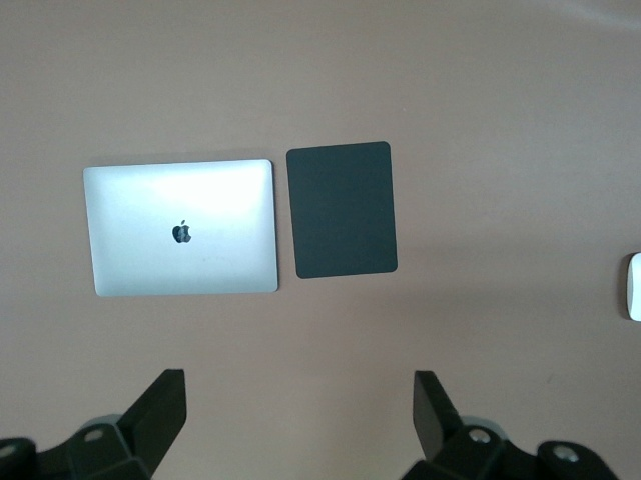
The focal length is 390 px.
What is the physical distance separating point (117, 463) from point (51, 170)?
68.7 cm

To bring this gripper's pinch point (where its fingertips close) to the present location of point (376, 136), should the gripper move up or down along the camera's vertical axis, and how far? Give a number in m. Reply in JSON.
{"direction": "up", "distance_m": 0.232}

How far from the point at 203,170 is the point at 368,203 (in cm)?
26.5

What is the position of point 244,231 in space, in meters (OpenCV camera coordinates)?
(-0.126, -0.021, 0.621)

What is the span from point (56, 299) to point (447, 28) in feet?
2.52

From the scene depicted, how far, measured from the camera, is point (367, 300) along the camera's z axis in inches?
25.17

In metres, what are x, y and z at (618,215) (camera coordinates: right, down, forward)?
(0.473, -0.046, 0.616)

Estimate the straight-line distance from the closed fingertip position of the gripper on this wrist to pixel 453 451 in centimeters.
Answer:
7.9

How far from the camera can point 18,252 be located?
25.20 inches

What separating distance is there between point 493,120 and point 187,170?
1.597 feet

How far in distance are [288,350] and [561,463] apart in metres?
0.58

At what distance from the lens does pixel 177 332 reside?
65.1 centimetres

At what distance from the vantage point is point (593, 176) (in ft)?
2.00

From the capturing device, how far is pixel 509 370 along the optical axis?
0.65 meters

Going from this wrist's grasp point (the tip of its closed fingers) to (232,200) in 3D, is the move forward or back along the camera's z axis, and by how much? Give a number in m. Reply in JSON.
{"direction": "forward", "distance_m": 0.452}

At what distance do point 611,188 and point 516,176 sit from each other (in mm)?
153

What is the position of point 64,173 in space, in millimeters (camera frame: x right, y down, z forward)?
(-420, -115, 624)

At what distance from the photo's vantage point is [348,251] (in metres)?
0.63

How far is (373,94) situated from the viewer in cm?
60.2

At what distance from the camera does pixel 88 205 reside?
62.5cm

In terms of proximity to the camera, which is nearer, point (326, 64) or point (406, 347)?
point (326, 64)

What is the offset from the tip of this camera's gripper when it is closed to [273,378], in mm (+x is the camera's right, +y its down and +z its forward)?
(-74, 166, 493)

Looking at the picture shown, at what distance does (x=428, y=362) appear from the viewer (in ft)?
2.13

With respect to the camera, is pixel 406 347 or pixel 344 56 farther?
pixel 406 347

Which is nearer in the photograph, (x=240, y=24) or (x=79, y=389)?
(x=240, y=24)
